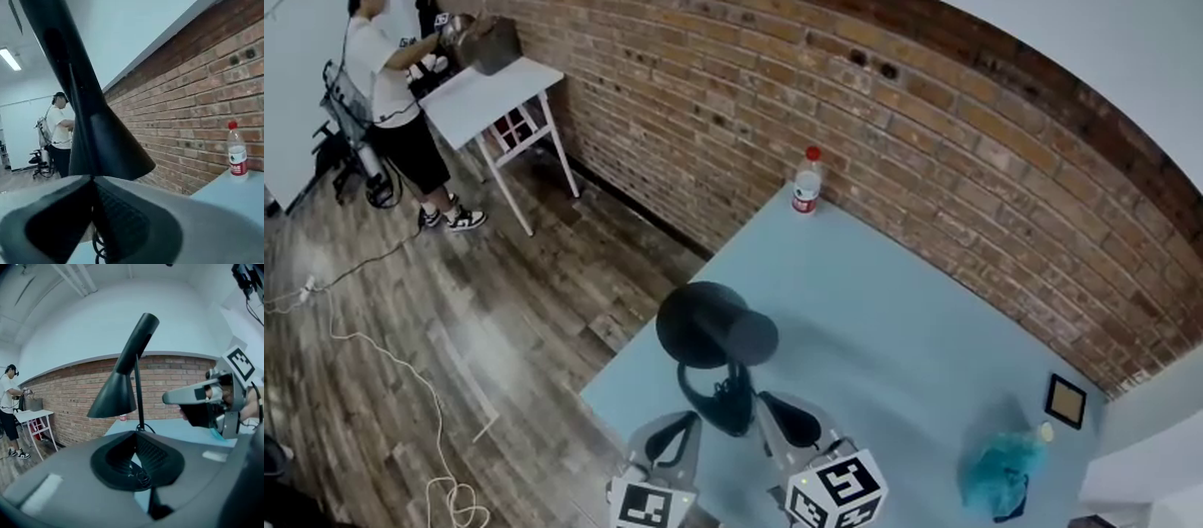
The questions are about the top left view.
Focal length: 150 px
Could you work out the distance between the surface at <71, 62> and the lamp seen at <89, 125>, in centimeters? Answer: Approx. 7.2 cm.
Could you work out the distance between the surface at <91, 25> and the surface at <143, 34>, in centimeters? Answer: Approx. 98.0 cm.
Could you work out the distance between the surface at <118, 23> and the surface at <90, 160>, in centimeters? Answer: Approx. 106.5 cm.
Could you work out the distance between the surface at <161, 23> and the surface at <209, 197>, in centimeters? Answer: Approx. 72.8 cm.
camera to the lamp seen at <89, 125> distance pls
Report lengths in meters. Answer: Approx. 0.166 m.
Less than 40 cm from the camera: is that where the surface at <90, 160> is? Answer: Yes.
